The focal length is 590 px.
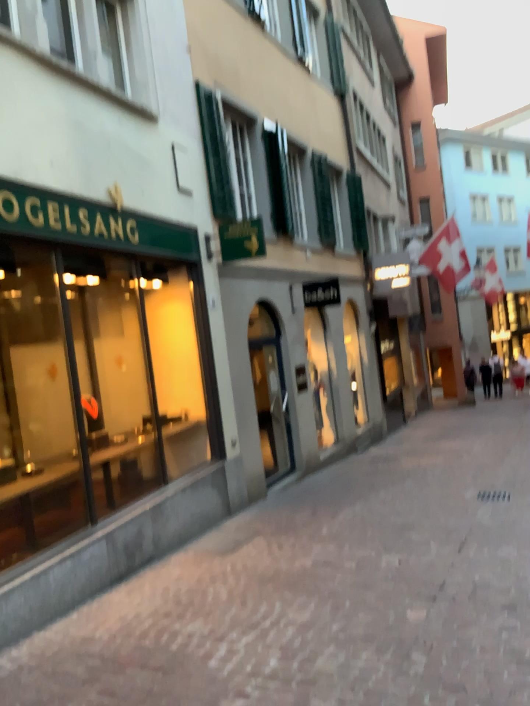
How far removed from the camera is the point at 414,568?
4.33 m

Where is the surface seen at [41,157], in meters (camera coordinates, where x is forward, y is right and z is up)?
(4.28, -1.61, 1.37)

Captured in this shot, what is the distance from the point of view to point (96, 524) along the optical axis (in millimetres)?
4738

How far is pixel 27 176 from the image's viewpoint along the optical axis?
421 cm

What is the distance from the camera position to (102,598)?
434 cm

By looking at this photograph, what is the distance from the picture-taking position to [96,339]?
4.96 metres

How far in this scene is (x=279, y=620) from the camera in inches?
143

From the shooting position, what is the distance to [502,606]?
356cm

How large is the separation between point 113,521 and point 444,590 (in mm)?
2562

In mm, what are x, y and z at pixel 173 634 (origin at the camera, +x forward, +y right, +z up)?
(3588, -546, -1758)

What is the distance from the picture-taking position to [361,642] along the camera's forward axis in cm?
323

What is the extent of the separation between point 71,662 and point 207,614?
34.1 inches

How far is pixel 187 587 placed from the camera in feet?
14.3

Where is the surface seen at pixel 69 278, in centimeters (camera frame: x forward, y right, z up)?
(470, -155, 53)
